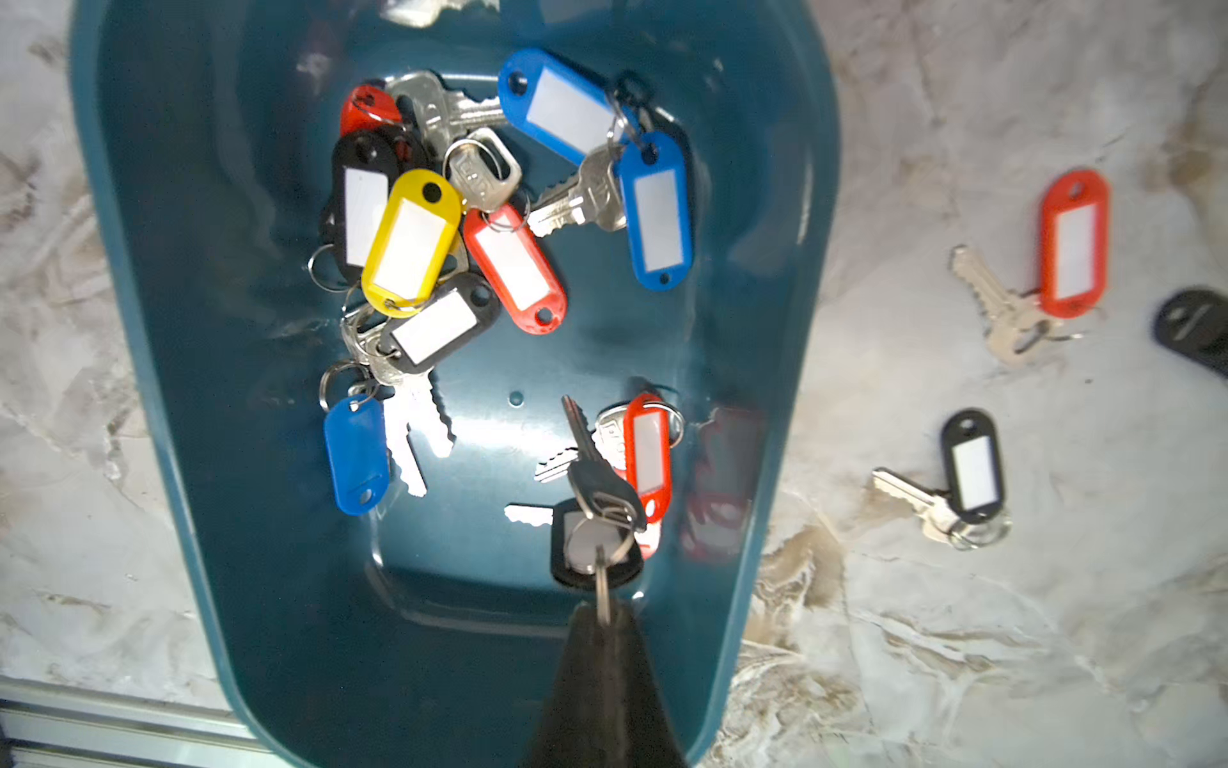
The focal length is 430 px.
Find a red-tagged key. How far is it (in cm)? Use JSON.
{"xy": [505, 251], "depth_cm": 15.3}
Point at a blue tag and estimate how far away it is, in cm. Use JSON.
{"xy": [355, 443], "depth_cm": 16.7}
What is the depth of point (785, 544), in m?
0.200
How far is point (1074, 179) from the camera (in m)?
0.151
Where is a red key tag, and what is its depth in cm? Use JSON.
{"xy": [1076, 201], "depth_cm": 15.2}
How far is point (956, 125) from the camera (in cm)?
14.7
